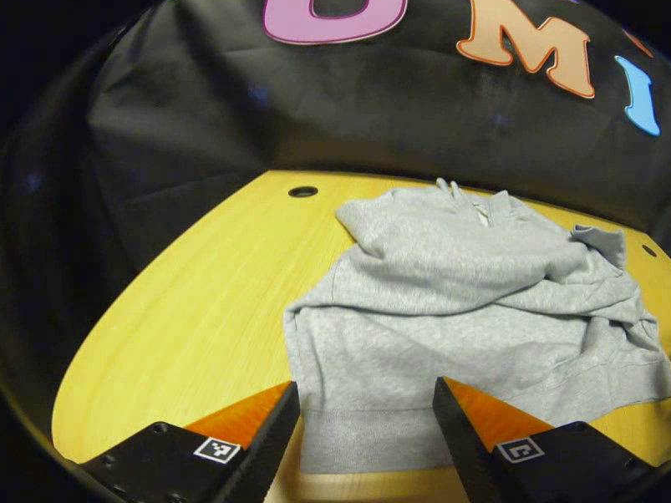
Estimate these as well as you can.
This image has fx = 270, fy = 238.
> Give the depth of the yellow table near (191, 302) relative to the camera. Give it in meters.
Depth: 0.242 meters.
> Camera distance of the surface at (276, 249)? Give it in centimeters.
31.5 centimeters from the camera.
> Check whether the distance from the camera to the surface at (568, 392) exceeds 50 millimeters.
Yep
